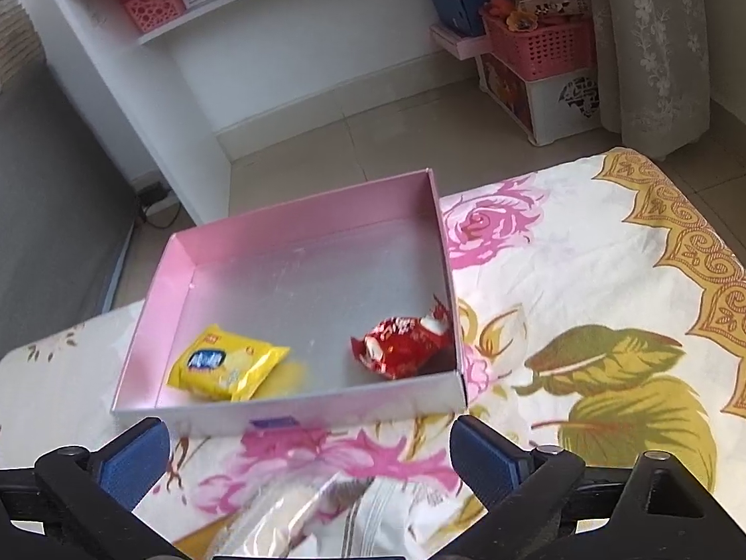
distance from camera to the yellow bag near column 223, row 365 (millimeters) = 360
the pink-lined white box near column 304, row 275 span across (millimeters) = 259
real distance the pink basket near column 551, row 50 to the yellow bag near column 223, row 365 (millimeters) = 810
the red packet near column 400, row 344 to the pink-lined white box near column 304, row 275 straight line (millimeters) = 141
